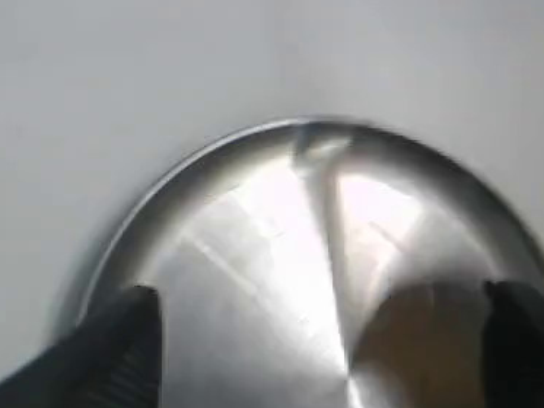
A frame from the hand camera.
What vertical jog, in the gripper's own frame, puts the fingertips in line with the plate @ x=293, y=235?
0.080 m down.
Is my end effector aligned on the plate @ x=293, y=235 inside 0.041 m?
No.
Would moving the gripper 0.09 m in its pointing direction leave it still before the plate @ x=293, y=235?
Yes.
